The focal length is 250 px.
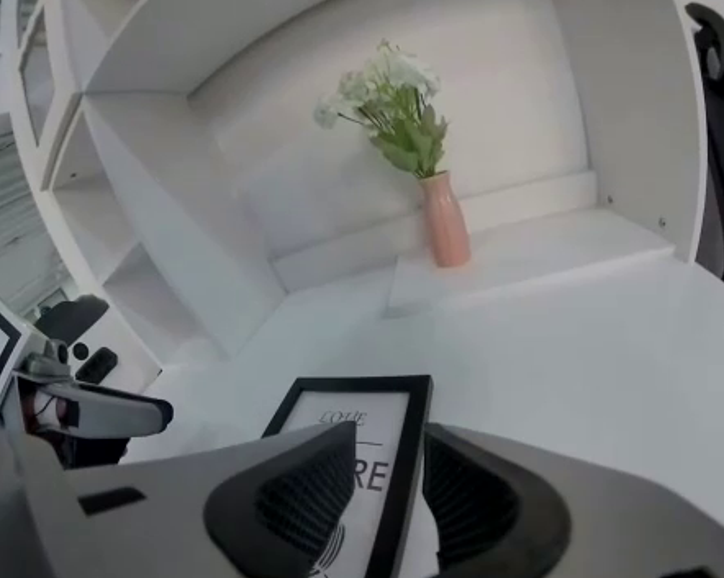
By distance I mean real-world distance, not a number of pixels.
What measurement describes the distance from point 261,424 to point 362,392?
127 mm

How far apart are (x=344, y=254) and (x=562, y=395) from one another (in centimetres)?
43.9

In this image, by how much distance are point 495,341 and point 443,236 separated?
6.66 inches

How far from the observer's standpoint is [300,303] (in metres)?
0.491

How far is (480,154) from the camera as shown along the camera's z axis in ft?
1.230

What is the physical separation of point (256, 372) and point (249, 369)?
0.074 ft

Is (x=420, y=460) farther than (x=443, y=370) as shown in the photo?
No

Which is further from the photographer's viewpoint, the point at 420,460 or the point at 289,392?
the point at 289,392

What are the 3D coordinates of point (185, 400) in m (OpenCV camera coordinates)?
(-0.298, 0.179, 0.350)

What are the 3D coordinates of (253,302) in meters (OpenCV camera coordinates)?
(-0.220, 0.025, 0.484)

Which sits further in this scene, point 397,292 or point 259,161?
point 259,161

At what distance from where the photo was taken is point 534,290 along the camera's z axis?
0.243 m

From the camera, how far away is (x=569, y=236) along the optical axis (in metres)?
0.285

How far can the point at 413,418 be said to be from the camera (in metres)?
0.169

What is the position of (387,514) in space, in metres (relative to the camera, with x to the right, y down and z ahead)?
(0.012, 0.138, 0.117)

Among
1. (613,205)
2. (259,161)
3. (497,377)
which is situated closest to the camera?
(497,377)

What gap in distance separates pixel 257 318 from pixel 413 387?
1.265ft

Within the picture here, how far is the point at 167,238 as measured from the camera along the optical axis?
0.344 meters

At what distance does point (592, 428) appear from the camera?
107 millimetres

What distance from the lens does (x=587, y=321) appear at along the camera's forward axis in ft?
0.575

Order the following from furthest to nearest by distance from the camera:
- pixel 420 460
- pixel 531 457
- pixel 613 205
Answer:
pixel 613 205, pixel 420 460, pixel 531 457

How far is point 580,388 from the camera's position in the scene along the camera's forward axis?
133 millimetres

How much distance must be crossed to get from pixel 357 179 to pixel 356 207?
2.10 inches
